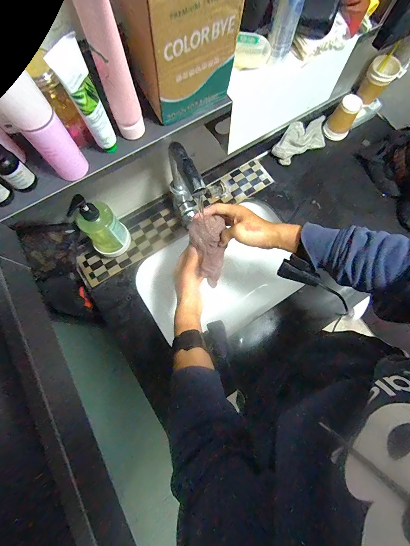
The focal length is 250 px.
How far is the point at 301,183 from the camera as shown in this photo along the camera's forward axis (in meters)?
0.720

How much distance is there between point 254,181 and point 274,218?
0.124m

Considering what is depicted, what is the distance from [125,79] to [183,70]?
65mm

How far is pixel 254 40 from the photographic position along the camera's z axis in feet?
1.103

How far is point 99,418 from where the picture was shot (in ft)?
1.716

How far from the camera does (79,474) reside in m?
0.221

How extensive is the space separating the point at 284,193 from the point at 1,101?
64.8cm

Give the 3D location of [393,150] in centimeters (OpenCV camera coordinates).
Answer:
(51.8, -33.8, 68.6)

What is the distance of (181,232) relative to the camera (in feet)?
2.235

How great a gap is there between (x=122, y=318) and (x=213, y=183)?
1.473 feet

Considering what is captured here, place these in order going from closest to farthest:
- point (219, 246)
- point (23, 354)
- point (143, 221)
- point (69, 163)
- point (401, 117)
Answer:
point (23, 354) < point (69, 163) < point (219, 246) < point (143, 221) < point (401, 117)

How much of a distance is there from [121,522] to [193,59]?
48.4cm

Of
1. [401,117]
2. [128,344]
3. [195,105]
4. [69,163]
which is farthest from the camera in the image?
[401,117]

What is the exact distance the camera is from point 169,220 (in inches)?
26.98

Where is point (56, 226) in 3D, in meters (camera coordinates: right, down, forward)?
(-0.303, -0.096, 0.509)

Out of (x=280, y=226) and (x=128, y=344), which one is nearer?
(x=280, y=226)

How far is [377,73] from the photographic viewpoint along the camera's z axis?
701 millimetres

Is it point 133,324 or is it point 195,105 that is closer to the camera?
point 195,105

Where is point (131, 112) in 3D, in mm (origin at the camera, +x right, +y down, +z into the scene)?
(-87, -189, 293)

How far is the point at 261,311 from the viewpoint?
27.25 inches

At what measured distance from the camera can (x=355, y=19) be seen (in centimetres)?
36.0

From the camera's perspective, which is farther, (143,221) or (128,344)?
(143,221)

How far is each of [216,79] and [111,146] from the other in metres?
0.158
